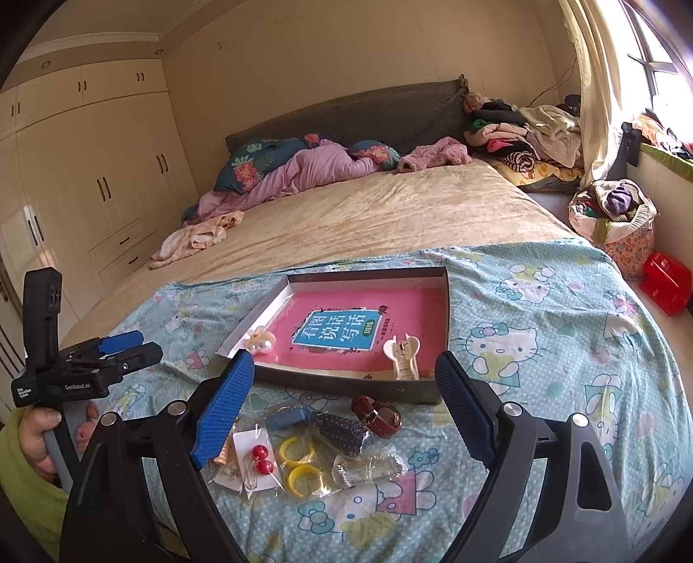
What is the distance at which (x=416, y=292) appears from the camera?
423mm

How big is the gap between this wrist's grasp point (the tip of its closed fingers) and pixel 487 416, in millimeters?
75

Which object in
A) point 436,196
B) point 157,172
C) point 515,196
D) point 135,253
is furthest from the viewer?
point 157,172

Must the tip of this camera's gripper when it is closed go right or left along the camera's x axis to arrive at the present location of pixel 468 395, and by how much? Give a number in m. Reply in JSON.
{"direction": "right", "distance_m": 0.044}

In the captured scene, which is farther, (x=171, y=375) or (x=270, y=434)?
(x=171, y=375)

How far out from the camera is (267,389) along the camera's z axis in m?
0.31

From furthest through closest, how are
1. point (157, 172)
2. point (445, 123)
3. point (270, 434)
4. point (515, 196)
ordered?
point (157, 172)
point (445, 123)
point (515, 196)
point (270, 434)

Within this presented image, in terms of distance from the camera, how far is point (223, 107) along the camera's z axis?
2.05 m

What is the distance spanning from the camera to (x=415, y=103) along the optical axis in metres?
1.62

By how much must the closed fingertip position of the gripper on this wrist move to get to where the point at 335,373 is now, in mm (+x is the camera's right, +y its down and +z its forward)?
(-12, 72, 187)

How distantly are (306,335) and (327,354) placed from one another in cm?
5.7

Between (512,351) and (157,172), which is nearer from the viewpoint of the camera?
(512,351)

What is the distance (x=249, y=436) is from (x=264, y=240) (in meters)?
0.73

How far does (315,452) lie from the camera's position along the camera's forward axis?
23.0 cm

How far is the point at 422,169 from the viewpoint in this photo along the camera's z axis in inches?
51.76

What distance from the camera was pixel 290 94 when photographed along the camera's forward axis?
191.7 centimetres

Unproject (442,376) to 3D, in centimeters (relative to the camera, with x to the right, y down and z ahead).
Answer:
(4.3, 4.0, 10.8)

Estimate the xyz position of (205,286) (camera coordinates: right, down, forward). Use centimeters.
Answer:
(-37.7, 0.6, 65.5)

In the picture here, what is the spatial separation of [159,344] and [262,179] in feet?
4.20

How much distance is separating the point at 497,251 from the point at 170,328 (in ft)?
2.33

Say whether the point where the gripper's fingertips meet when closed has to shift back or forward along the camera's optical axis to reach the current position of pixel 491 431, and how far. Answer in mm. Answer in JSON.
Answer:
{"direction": "back", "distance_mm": 64}

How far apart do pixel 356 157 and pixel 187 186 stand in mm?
2148

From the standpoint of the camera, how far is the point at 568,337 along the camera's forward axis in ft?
0.80

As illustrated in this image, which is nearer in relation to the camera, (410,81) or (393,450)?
(393,450)

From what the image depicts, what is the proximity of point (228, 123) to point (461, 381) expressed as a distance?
2915 mm

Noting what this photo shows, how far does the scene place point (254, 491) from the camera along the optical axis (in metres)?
0.20

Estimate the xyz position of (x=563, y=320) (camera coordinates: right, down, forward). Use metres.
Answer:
(0.290, 0.048, 0.262)
